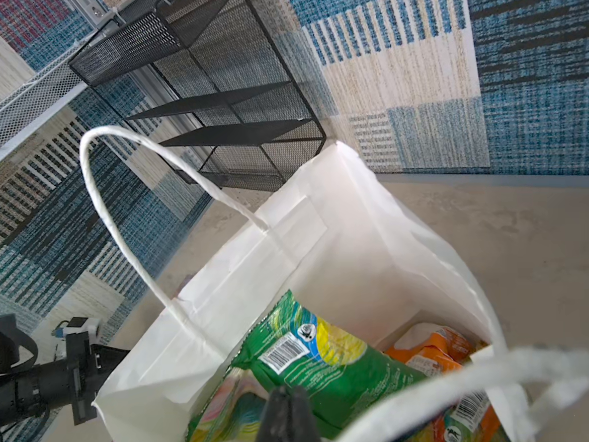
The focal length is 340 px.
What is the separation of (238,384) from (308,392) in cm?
5.5

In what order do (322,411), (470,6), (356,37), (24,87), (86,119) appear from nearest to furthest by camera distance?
(322,411), (470,6), (356,37), (24,87), (86,119)

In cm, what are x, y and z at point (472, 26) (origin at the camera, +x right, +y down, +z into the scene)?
(19.8, -20.4, 38.2)

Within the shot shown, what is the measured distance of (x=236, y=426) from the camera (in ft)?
0.799

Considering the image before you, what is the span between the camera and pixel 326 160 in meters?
0.226

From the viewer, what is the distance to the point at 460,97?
44.9 centimetres

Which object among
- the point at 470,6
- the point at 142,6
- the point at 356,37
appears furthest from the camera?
the point at 142,6

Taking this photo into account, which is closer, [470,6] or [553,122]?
[470,6]

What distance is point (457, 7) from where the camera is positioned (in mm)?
376

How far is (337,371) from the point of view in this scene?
0.212m

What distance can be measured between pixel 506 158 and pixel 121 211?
2.412 feet

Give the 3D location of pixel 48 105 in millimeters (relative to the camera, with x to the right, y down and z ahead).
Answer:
(-448, -197, 604)

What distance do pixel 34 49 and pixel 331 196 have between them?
685 mm

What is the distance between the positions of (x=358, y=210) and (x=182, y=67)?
0.576 metres

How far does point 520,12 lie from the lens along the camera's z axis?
35.1 centimetres

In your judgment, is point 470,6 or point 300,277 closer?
point 300,277

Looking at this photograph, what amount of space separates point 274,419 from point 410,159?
0.540m

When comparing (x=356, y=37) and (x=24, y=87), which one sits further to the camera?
(x=24, y=87)

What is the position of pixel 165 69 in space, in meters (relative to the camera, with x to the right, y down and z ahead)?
(-0.271, -0.297, 0.702)

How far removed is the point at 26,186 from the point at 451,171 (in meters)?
0.752

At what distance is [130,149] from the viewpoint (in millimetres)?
751

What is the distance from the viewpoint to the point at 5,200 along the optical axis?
59.9cm

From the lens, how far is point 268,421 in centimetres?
8.0
